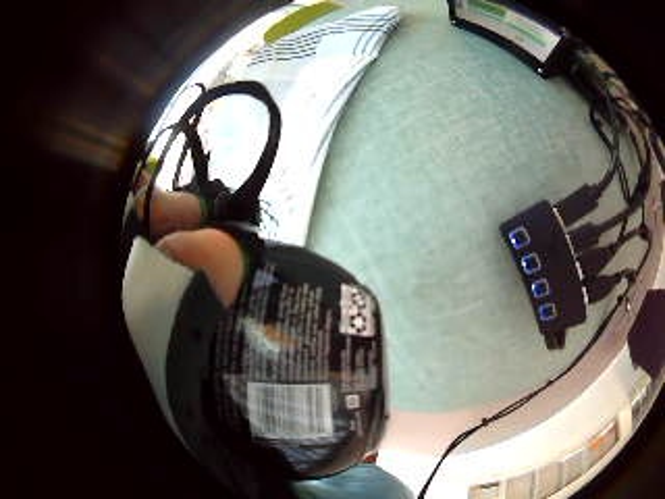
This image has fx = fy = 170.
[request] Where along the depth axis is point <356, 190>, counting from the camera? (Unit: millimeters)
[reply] Roughly 133 mm from the viewpoint.
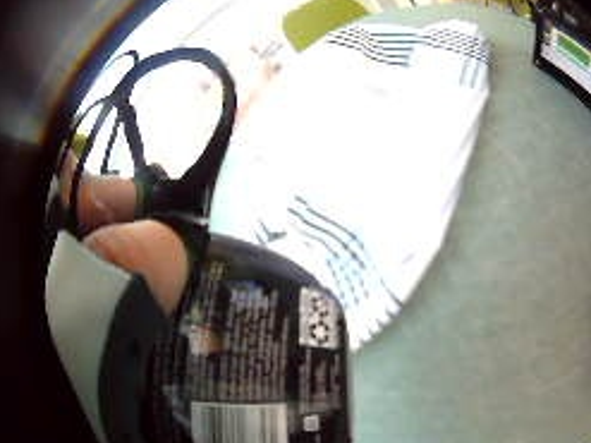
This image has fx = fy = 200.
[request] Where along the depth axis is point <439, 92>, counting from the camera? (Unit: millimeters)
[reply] Roughly 127 mm from the viewpoint.
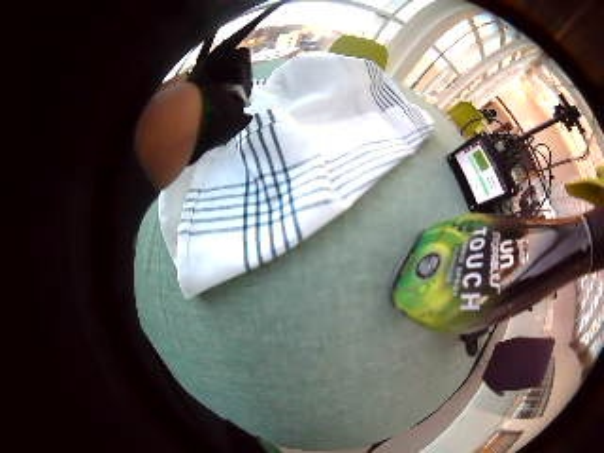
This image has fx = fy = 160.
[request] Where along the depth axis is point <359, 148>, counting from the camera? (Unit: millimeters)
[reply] Roughly 163 mm from the viewpoint.
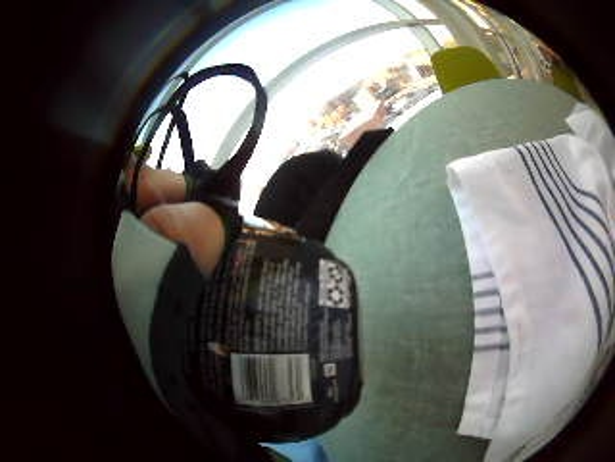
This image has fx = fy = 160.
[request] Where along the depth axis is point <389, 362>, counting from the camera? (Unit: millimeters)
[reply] Roughly 104 mm from the viewpoint.
